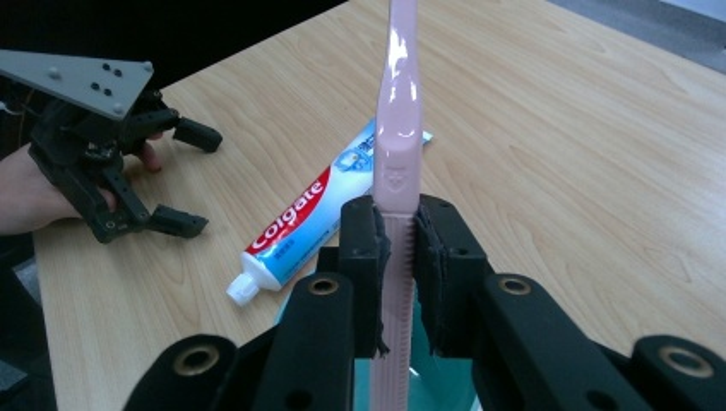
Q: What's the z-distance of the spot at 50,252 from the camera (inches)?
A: It's 12.7 in away.
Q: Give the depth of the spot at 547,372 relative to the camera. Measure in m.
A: Roughly 0.050 m from the viewpoint.
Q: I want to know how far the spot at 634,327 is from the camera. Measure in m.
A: Looks like 0.232 m.
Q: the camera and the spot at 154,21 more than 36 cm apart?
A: Yes
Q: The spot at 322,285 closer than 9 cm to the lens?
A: Yes
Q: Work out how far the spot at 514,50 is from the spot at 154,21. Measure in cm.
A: Close to 59.9 cm.
